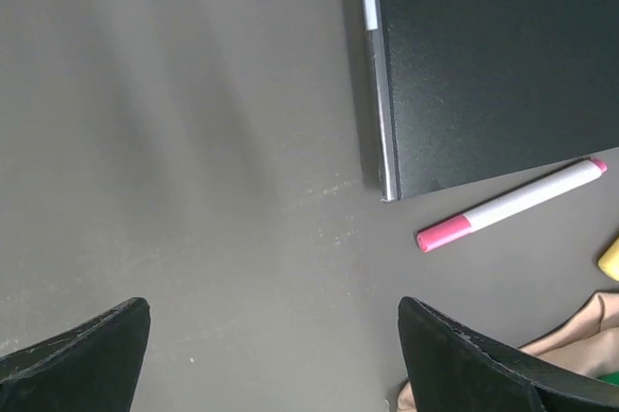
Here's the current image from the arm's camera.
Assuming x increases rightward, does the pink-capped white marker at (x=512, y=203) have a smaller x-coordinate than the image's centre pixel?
No
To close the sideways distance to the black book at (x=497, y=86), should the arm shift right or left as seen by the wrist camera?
Right
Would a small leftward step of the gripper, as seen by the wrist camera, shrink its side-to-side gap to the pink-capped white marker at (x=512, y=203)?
No
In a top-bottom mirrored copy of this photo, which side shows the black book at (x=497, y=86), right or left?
Right
